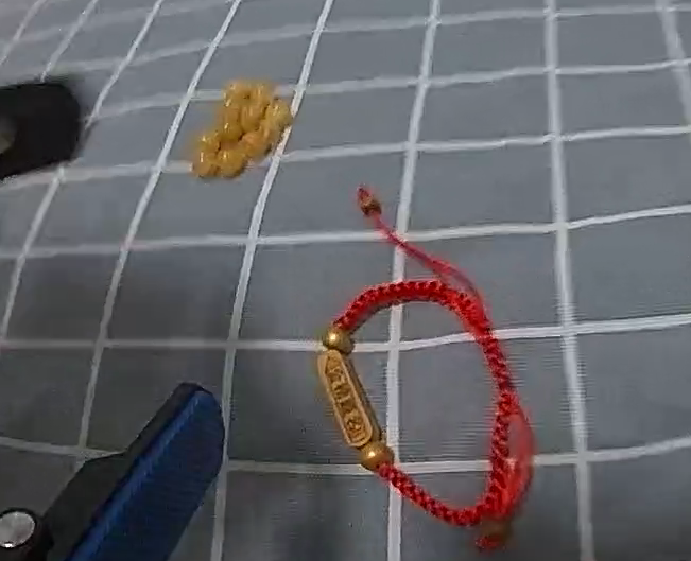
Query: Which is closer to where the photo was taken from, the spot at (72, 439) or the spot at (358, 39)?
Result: the spot at (72, 439)
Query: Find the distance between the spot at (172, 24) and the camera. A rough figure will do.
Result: approximately 30 cm
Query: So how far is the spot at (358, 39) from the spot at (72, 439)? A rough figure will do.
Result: approximately 19 cm
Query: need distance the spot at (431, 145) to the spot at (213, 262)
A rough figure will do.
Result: approximately 8 cm
